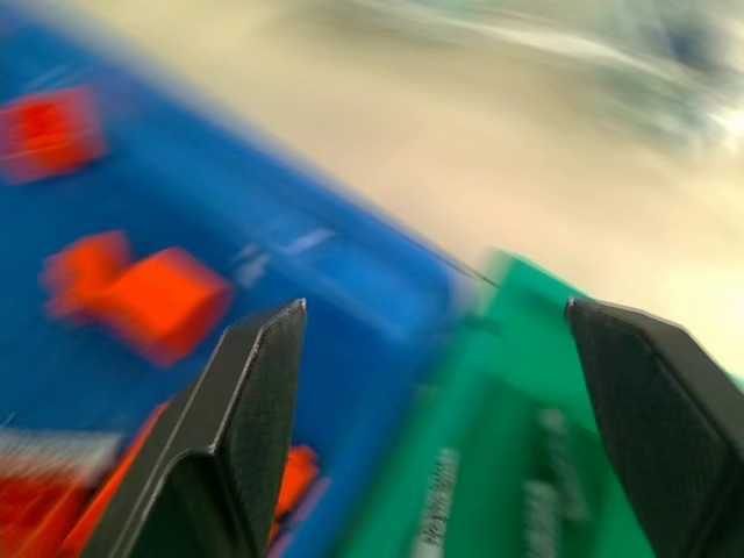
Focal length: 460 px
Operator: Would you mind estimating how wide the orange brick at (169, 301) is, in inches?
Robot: 1.7 in
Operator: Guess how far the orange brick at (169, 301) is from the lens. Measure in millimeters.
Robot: 190 mm
